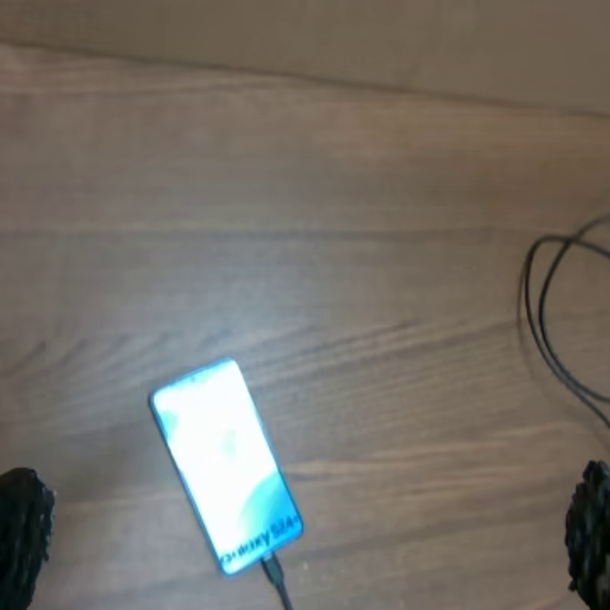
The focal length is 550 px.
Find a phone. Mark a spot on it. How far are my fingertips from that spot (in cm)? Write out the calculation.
Where the fingertips would meet: at (313, 501), depth ≈ 9.5 cm
Phone: at (205, 409), depth ≈ 45.1 cm
Forward = object depth - fingertip depth = 45.1 - 9.5 = 35.6 cm
Right of the fingertips ≈ -9.1 cm
Down from the fingertips ≈ 5.1 cm
Distance = sqrt(forward^2 + right^2 + down^2) = sqrt(35.6^2 + (-9.1)^2 + 5.1^2) = 37.1 cm
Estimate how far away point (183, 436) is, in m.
0.441
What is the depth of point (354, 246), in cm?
54.3
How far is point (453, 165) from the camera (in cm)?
60.8
